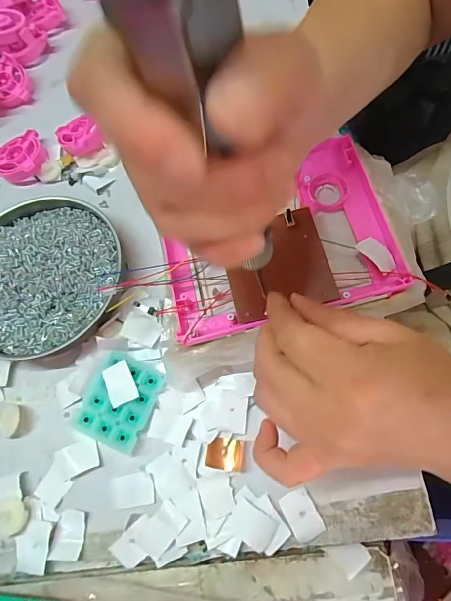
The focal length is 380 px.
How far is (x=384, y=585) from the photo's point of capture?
0.782 ft

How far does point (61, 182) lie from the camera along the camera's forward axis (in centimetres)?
36.6

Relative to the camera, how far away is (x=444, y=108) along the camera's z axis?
681 mm

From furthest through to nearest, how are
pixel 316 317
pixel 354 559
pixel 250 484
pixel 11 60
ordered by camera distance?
pixel 11 60 > pixel 250 484 > pixel 354 559 > pixel 316 317

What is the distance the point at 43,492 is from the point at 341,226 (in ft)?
0.943

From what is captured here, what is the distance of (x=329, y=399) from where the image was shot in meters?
0.180

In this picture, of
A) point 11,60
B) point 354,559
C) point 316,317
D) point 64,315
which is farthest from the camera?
point 11,60

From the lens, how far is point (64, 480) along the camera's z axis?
11.22 inches

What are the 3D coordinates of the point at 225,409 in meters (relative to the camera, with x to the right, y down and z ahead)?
(0.001, 0.077, 0.281)

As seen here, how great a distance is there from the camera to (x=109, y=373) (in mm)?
294

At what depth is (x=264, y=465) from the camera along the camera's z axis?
0.217 metres

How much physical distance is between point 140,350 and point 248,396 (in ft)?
0.300

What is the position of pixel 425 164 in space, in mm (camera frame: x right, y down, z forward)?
(217, -148, 392)

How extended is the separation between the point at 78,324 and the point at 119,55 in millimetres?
241

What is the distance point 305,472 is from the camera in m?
0.212

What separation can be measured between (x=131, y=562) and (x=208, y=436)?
0.087m

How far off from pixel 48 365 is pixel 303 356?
0.709 feet

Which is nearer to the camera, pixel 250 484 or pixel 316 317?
pixel 316 317

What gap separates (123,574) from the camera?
0.849 ft

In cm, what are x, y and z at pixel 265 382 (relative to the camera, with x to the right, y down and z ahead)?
(2.2, 4.4, 21.1)

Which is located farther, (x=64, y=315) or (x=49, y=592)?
(x=64, y=315)

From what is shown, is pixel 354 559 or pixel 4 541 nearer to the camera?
pixel 354 559

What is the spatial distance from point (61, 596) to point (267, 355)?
200mm
